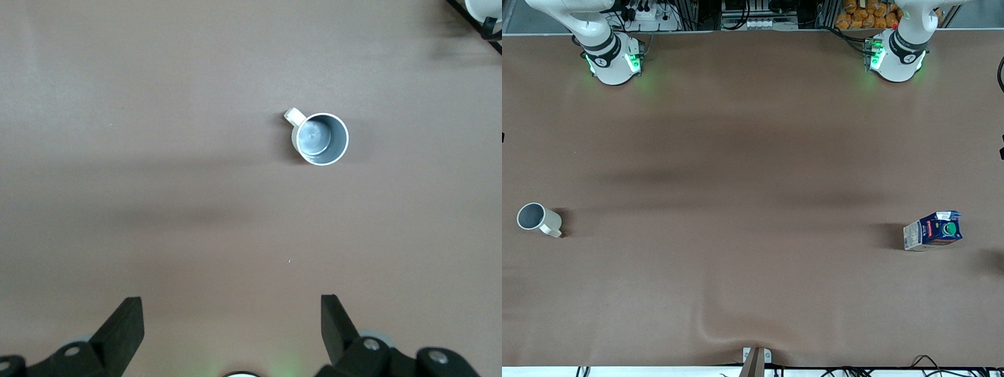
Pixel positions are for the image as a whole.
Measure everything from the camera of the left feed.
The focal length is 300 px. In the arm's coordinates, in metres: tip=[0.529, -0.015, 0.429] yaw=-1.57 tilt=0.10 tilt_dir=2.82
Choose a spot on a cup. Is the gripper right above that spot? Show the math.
Cup: at (320, 139)
Where the gripper would land: (252, 173)
Offset right in the image ~ 0.123 m
Offset up in the image ~ 0.064 m
Image right, in the arm's axes = (cos(yaw), sin(yaw)) = (cos(-1.57), sin(-1.57)) = (0.001, -1.000)
Image up, in the arm's axes = (-sin(yaw), cos(yaw)) = (1.000, 0.001)
Move = offset right * image right + offset up * image up = 0.123 * (0.001, -1.000) + 0.064 * (1.000, 0.001) = (0.064, -0.123) m
New position = tip + move = (0.529, -0.015) + (0.064, -0.123) = (0.593, -0.138) m
Distance to move = sqrt(0.064**2 + (-0.123)**2) = 0.139 m
Lined up (within 0.02 m)? 0.139 >= 0.02, so no
